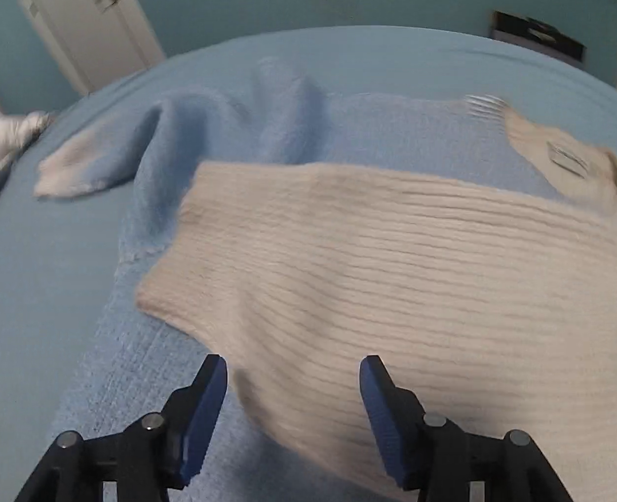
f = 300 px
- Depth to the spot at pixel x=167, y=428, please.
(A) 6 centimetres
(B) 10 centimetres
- (A)
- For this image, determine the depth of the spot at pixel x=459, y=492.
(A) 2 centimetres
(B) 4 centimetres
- (B)
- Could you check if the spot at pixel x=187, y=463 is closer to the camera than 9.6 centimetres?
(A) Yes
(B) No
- (A)
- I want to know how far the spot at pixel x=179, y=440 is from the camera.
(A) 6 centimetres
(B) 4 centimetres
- (A)
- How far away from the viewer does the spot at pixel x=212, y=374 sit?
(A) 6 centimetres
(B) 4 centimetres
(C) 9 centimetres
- (C)
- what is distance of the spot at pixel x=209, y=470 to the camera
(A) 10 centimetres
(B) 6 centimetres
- (A)
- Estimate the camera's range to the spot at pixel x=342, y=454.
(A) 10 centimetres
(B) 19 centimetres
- (A)
